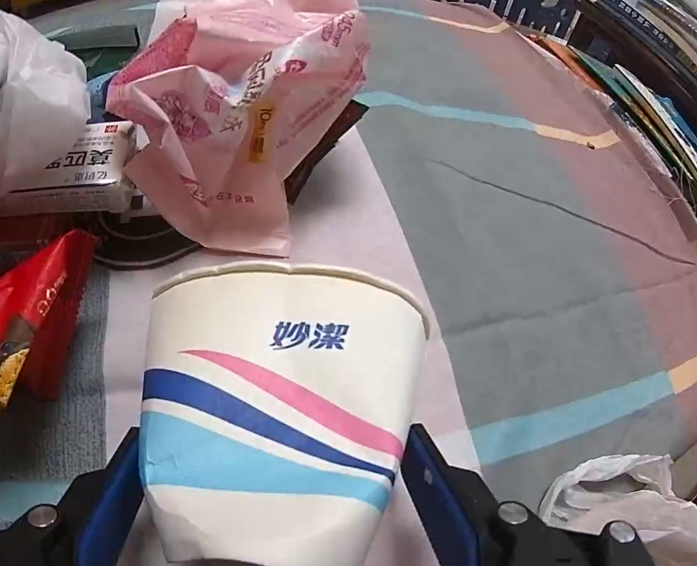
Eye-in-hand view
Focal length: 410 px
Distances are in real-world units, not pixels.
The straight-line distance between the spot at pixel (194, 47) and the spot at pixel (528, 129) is 25 centimeters.
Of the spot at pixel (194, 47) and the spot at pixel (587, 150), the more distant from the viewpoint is the spot at pixel (587, 150).
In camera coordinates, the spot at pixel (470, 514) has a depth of 7 centimeters.
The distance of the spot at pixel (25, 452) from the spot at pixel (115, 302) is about 7 centimeters.
